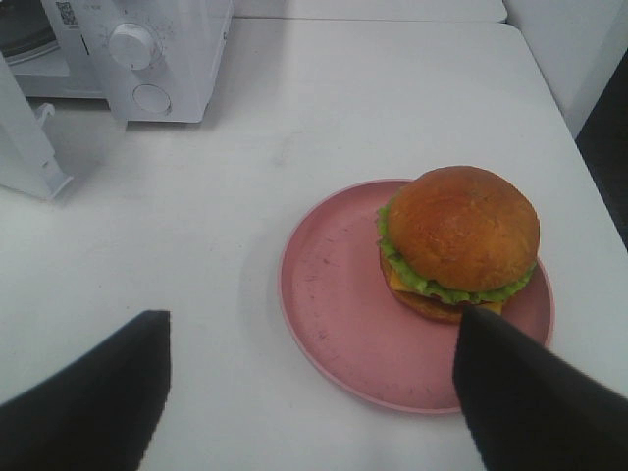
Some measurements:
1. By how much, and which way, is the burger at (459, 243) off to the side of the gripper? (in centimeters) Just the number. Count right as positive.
10.0
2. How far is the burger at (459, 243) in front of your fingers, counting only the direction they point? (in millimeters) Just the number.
192
